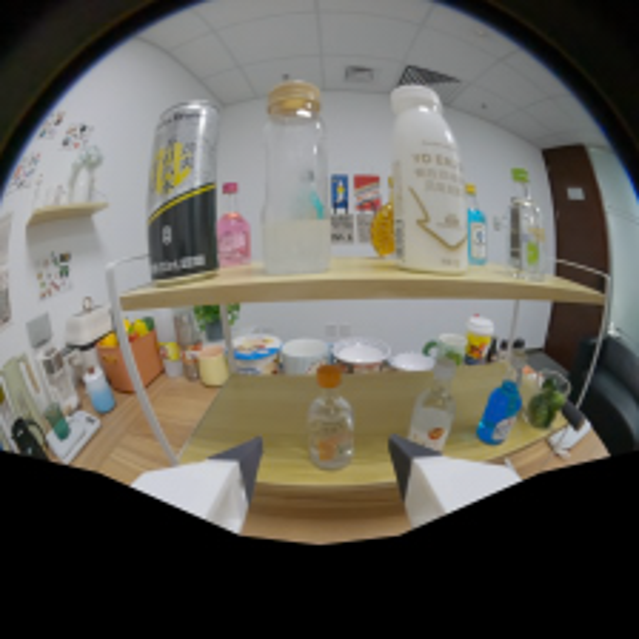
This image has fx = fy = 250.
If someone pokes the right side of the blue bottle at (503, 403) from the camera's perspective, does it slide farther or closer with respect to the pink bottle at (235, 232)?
Closer.
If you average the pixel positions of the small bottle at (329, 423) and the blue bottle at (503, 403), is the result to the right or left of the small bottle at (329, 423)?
Right.
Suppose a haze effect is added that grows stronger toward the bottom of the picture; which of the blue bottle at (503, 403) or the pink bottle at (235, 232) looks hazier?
The blue bottle.
